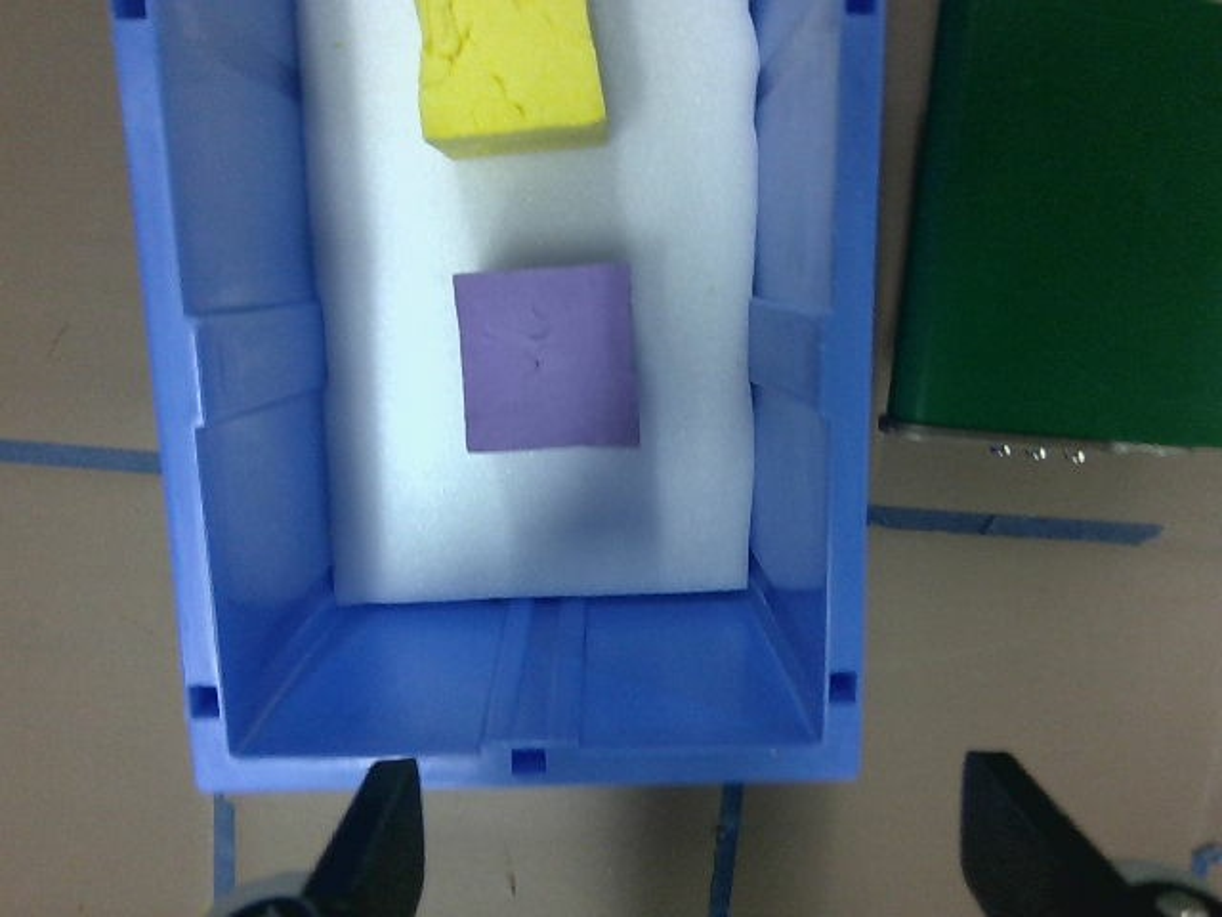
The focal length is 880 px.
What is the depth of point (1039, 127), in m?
0.308
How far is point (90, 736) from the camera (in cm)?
41.8
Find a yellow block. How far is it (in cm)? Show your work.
Location: (506, 79)
Edges: (419, 79), (599, 72)
Apparent size = sqrt((599 - 419)**2 + (79 - 72)**2) = 180 px
Real size ~ 5.7 cm
Distance from the camera = focal length * real size / apparent size = 880 * 5.7 / 180 = 27.9 cm
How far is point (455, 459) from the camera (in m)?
0.358
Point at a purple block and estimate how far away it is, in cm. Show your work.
Location: (548, 356)
Edges: (540, 269), (555, 448)
Apparent size = sqrt((555 - 540)**2 + (448 - 269)**2) = 180 px
Real size ~ 6.0 cm
Distance from the camera = focal length * real size / apparent size = 880 * 6.0 / 180 = 29.3 cm
